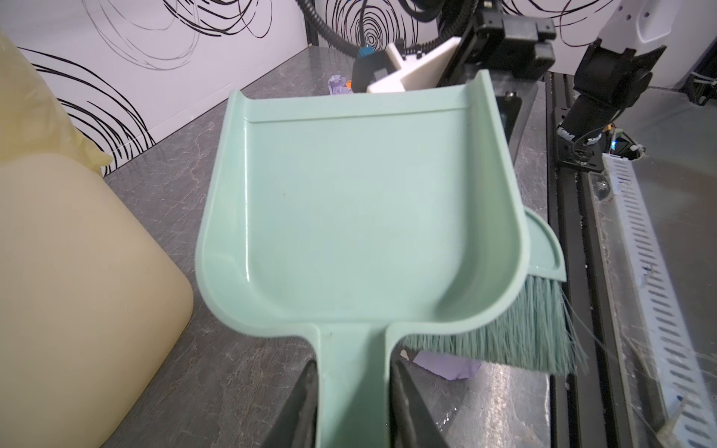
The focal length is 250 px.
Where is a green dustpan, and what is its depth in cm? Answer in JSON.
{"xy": [364, 240], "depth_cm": 13.0}
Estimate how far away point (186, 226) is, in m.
0.37
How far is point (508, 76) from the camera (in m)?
0.20
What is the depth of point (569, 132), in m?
0.46
